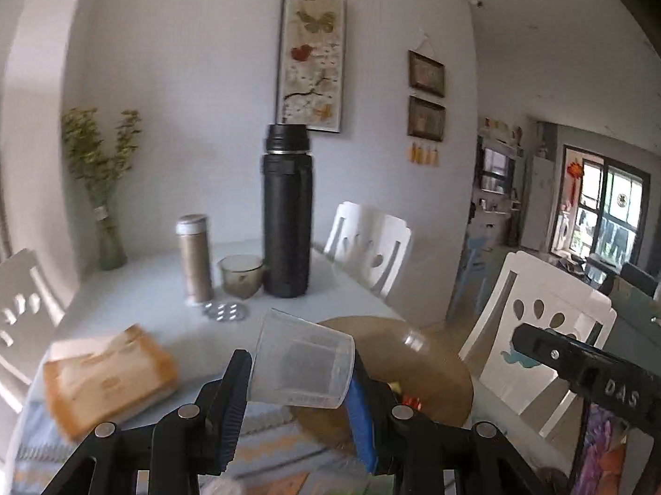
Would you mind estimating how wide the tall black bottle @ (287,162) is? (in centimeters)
About 10.4 centimeters, judging by the image.
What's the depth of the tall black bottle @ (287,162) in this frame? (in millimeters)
525 millimeters, roughly.
